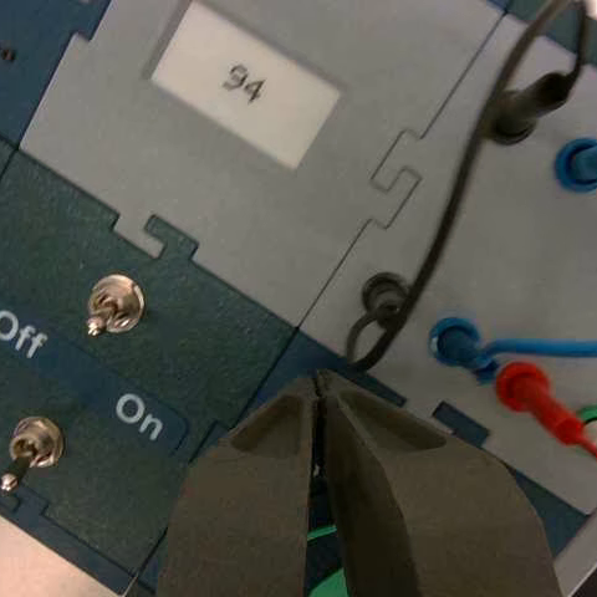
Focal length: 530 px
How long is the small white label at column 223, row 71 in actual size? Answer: about 5cm
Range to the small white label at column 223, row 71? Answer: about 15cm
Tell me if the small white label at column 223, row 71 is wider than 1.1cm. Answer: yes
